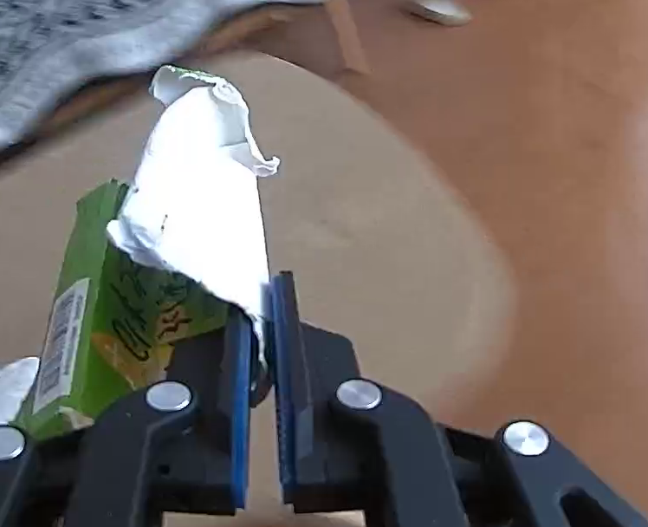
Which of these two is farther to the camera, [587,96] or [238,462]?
[587,96]

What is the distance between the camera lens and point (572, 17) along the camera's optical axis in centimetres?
128.0

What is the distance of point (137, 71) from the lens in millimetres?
1061

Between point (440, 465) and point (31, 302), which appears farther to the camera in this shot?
point (31, 302)

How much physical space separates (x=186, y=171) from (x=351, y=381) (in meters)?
0.069

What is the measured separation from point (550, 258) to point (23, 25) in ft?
4.126

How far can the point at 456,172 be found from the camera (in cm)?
102.8

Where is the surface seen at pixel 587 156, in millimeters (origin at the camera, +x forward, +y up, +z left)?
(949, 187, -527)

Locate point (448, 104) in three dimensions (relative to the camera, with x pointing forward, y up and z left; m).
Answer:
(1.177, 0.358, -0.295)

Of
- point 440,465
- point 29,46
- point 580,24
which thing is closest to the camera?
point 440,465

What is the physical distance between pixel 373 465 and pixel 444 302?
244 mm

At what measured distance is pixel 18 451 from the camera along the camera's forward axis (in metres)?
0.066

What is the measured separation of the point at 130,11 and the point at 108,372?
111.0 centimetres

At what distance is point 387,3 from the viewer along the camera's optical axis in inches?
64.68

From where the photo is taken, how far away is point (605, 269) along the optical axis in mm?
788

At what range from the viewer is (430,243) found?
0.341 meters

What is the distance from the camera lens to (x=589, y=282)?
30.74 inches

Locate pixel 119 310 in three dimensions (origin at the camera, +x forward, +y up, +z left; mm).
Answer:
(123, -13, 49)

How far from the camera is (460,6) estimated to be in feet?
4.878

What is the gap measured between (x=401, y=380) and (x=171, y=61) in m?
1.027

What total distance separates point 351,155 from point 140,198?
1.058 ft

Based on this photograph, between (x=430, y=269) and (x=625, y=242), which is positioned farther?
(x=625, y=242)

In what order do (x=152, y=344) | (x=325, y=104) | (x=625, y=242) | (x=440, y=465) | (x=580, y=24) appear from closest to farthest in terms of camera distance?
(x=440, y=465), (x=152, y=344), (x=325, y=104), (x=625, y=242), (x=580, y=24)
